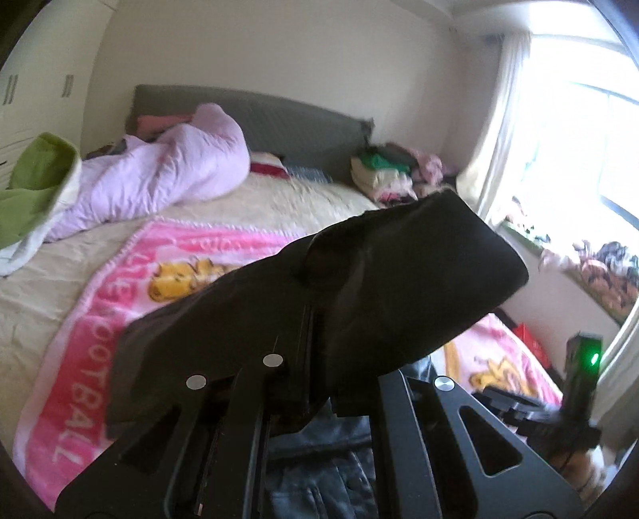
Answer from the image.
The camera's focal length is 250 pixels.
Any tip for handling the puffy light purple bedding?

Grab a good fold of it and lift slowly so it doesn't drag other things along.

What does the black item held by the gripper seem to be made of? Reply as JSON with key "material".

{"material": "fabric"}

How much distance separates the camera from point (521, 223)? Use a full sentence.

From the viewpoint of this photo, point (521, 223) is 154 centimeters away.

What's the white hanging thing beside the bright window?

a curtain

Depth of point (445, 83) from the viewer? Use a full sentence.

Point (445, 83) has a depth from the camera of 191 centimeters.

I want the one farther from the camera, the gray headboard at (280, 120) or the bunched-up light purple quilt at (172, 172). Use a full sentence.

Looking at the gray headboard at (280, 120) and the bunched-up light purple quilt at (172, 172), the one further back is the gray headboard.

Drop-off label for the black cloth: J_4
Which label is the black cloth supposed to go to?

J_4

How far from the camera would you say the pale curtain at (503, 132) is? Use a full sentence.

The camera depth at the pale curtain at (503, 132) is 136 centimeters.

